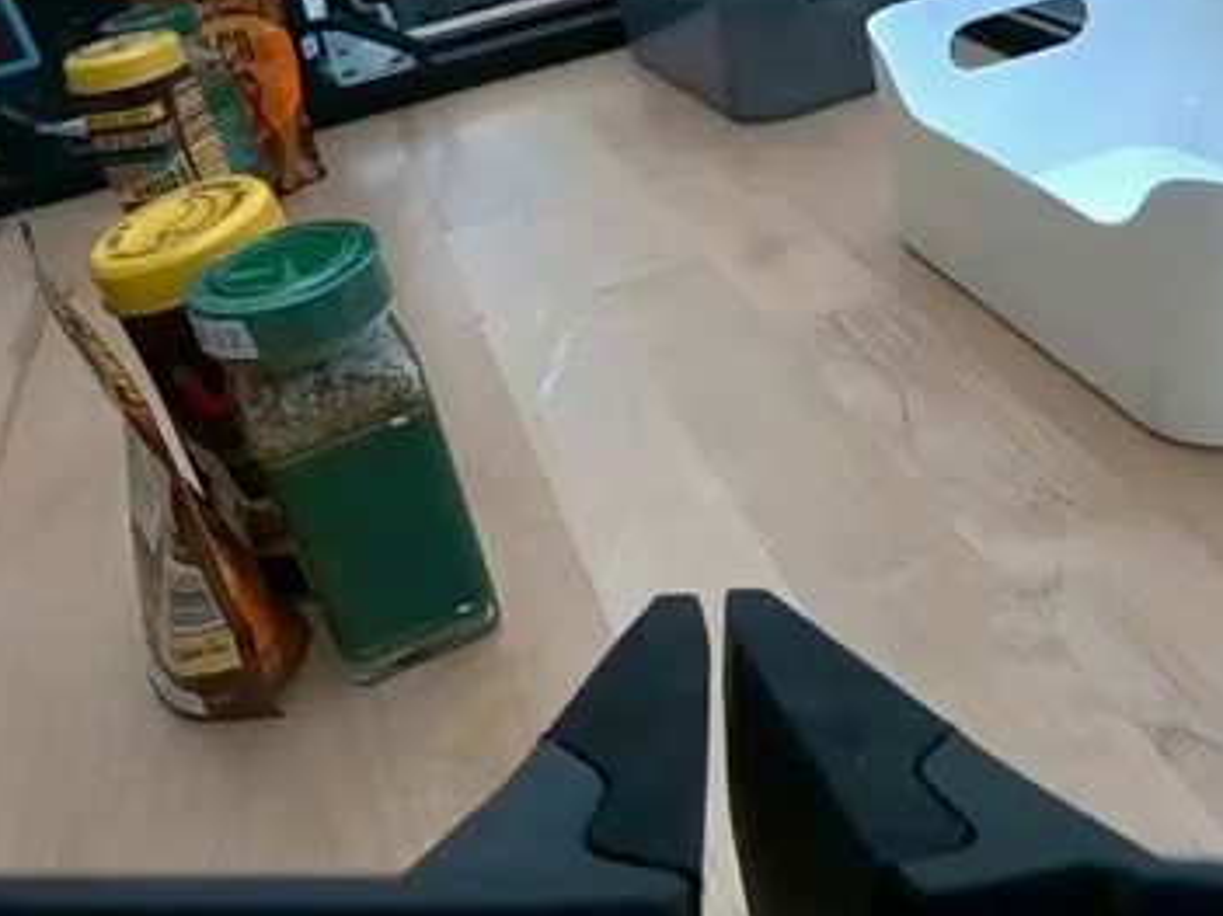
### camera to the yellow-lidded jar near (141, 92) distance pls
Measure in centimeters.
Approximately 46.5 cm.

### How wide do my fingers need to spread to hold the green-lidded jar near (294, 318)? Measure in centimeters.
Approximately 4.0 cm.

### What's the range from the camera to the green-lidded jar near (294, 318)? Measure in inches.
Approximately 9.3 in.

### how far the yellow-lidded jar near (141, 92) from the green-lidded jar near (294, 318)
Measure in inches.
Approximately 11.3 in.

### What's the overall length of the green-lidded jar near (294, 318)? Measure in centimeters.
Approximately 10.9 cm.

